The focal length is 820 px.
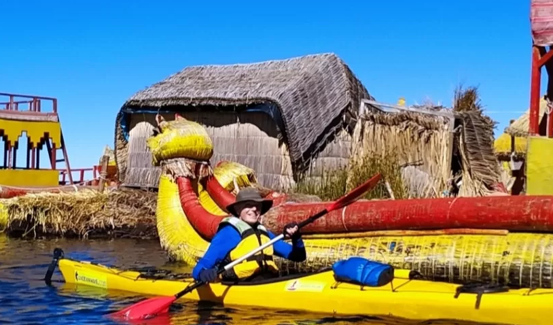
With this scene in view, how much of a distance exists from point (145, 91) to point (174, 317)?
42.9 feet

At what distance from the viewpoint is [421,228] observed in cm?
894

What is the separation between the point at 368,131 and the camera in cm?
1565

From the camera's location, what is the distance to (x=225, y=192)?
40.6 feet

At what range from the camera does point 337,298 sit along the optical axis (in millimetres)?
7795

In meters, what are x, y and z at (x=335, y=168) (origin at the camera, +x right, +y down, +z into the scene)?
(1.29, 0.14, 17.85)

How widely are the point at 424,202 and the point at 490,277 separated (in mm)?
1151

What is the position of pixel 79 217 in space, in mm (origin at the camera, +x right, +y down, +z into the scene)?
(-4102, 1140, 17284)

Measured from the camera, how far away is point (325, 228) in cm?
985

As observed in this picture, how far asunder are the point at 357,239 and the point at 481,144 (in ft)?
23.1

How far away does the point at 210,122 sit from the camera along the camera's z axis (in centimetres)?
1939

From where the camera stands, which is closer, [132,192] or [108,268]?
[108,268]

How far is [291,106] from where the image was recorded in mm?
17478

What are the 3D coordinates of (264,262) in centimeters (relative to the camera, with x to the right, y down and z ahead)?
(-13, 107, 880)

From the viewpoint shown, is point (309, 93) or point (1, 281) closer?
point (1, 281)

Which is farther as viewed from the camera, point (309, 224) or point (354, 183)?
point (354, 183)

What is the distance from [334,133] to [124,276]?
9.40 metres

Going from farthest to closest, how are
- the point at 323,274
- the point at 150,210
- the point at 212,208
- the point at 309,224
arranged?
the point at 150,210, the point at 212,208, the point at 309,224, the point at 323,274

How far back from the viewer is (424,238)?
8.89m

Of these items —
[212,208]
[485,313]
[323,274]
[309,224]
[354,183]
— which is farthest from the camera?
[354,183]

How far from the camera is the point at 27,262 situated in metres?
13.3

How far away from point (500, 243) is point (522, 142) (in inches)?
792

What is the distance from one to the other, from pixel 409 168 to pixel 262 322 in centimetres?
812
